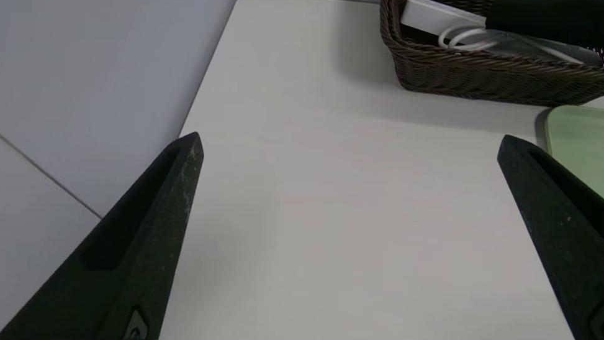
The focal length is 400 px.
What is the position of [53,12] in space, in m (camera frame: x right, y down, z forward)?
(-0.172, -0.109, 0.281)

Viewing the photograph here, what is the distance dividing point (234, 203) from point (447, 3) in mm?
388

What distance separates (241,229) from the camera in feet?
1.372

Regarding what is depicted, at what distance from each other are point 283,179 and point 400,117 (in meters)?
0.160

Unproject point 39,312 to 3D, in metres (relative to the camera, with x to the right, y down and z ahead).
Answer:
(-0.043, 0.023, 0.068)

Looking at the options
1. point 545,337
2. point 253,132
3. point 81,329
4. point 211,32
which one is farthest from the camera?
point 211,32

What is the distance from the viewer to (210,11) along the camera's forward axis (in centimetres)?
53.1

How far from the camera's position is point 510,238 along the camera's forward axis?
1.297 feet

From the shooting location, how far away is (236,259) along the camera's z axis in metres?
0.403

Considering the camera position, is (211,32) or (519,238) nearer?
(519,238)

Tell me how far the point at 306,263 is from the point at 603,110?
1.286ft

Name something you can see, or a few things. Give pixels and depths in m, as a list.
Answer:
- basket [485,73]: 0.418 m

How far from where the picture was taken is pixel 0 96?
9.97 inches

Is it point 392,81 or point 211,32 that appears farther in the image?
point 211,32

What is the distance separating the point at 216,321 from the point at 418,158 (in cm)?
26.9

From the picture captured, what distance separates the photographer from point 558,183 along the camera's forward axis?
0.313 ft

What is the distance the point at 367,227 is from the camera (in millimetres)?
411

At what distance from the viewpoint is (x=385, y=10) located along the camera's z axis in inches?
16.49
